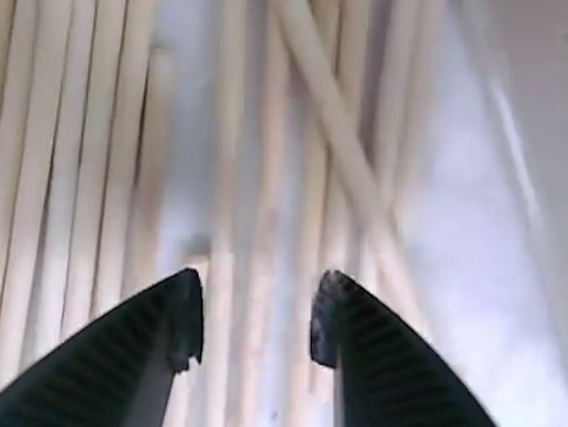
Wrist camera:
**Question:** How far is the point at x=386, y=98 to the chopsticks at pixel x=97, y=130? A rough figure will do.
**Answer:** approx. 7 centimetres

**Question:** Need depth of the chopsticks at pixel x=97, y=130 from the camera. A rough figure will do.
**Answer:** approx. 14 centimetres

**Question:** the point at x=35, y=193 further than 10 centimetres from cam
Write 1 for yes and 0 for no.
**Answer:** 1

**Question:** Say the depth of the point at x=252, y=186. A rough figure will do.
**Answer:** approx. 16 centimetres

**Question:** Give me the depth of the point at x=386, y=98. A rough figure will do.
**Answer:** approx. 15 centimetres

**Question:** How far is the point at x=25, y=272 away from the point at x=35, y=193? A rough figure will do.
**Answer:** approx. 2 centimetres

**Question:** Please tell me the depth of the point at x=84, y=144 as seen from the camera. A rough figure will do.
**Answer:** approx. 14 centimetres

